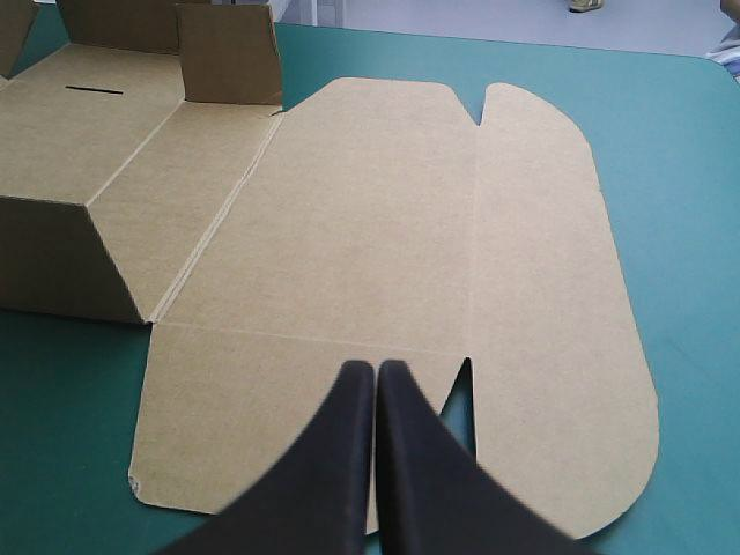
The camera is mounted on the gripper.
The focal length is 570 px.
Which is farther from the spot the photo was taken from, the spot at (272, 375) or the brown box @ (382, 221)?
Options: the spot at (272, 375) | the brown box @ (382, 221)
the brown box @ (382, 221)
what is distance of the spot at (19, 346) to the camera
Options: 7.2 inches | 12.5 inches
12.5 inches
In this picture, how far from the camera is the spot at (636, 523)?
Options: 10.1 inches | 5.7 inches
10.1 inches
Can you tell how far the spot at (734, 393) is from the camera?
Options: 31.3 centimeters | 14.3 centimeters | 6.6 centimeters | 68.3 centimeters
31.3 centimeters
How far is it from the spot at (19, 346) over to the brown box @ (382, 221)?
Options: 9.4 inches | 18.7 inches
9.4 inches
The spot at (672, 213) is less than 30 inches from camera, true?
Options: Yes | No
Yes
